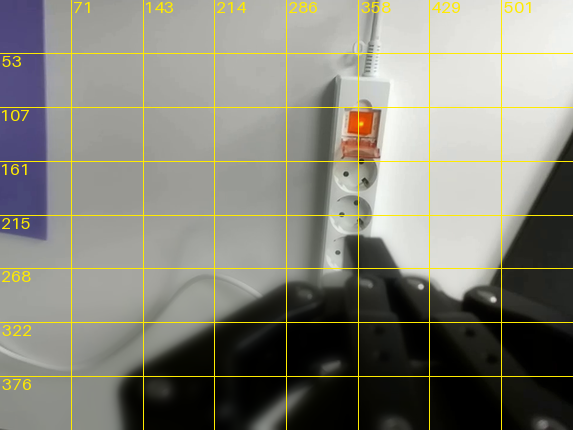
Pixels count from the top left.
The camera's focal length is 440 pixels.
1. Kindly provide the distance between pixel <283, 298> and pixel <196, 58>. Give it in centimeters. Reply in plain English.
Taking depth into account, pixel <283, 298> and pixel <196, 58> are 35.3 cm apart.
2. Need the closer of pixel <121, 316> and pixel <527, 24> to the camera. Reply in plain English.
Of pixel <121, 316> and pixel <527, 24>, the one in front from the camera's view is pixel <527, 24>.
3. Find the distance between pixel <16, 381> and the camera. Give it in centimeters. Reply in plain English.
In camera coordinates, pixel <16, 381> has a depth of 55.8 cm.
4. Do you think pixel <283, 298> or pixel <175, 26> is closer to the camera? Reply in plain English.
Comparing how far pixel <283, 298> and pixel <175, 26> are from the camera, the nearer is pixel <283, 298>.
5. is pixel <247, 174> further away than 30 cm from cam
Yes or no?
yes
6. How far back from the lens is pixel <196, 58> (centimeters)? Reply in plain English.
The range from the camera to pixel <196, 58> is 41.4 cm.
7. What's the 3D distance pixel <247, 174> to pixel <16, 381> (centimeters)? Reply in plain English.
The straight-line distance between pixel <247, 174> and pixel <16, 381> is 41.1 cm.
